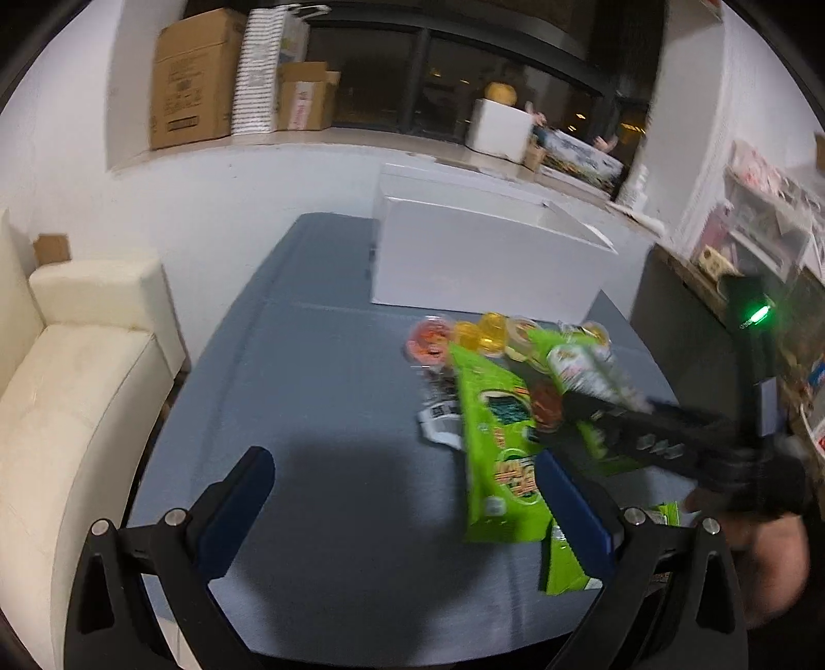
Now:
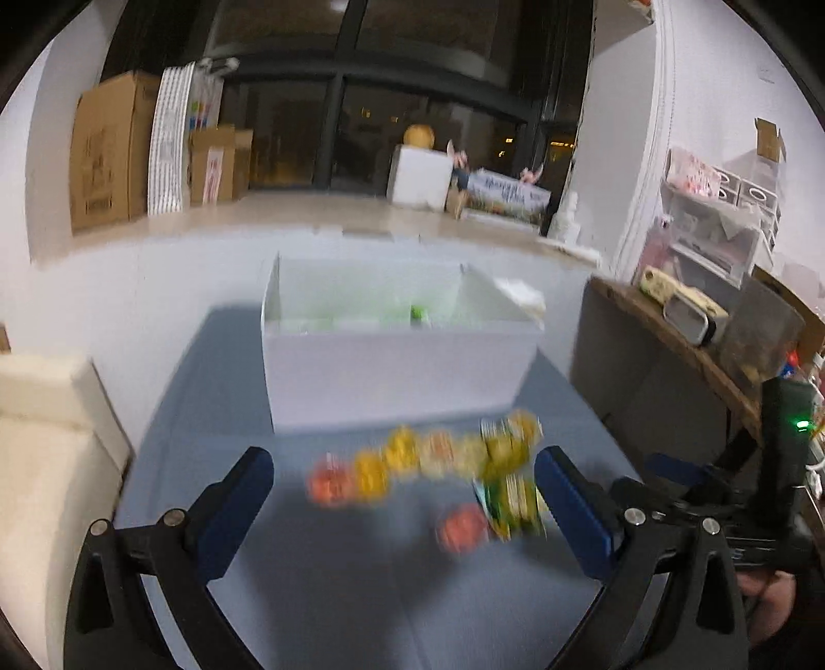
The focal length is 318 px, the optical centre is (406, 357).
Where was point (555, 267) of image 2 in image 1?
[622, 228]
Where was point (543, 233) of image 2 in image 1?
[612, 198]
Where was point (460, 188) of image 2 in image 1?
[539, 146]
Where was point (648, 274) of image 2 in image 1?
[707, 253]
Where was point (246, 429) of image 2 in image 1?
[343, 303]
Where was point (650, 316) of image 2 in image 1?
[705, 287]
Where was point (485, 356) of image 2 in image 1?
[567, 264]
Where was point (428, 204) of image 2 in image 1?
[507, 156]
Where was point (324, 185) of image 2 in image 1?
[407, 127]
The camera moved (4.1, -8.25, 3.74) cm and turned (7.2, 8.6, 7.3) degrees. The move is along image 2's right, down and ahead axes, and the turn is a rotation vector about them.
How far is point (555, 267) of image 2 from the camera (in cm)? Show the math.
In image 1: (622, 228)
Lens distortion: too large to triangulate
Depth ≈ 65.6 cm
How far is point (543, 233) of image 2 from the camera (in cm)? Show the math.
In image 1: (612, 198)
Lens distortion: too large to triangulate
Depth ≈ 93.7 cm
